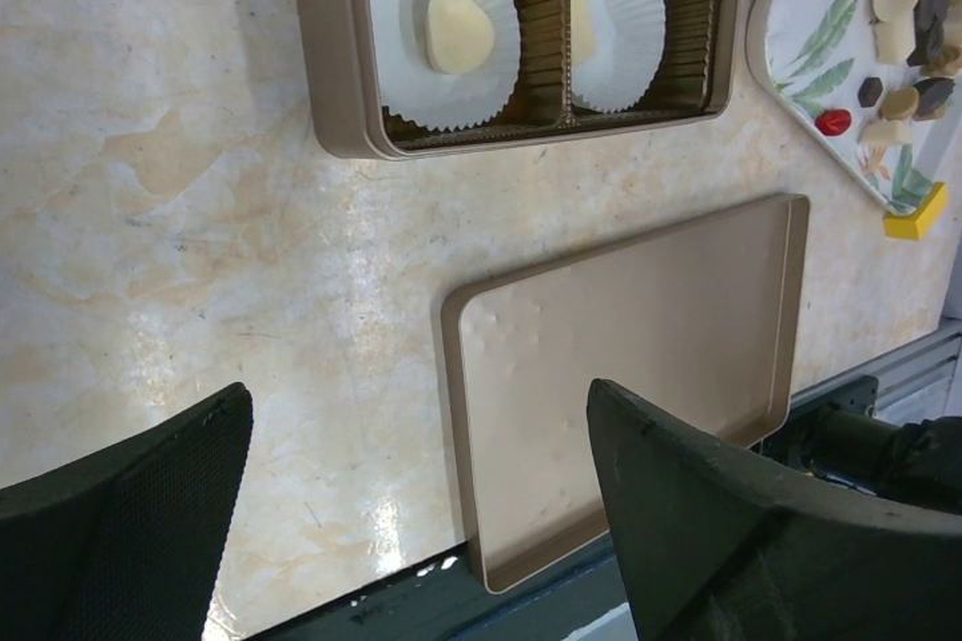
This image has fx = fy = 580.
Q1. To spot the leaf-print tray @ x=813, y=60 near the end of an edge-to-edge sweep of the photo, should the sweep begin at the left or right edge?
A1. left

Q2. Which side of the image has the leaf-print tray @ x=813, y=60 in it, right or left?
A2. right

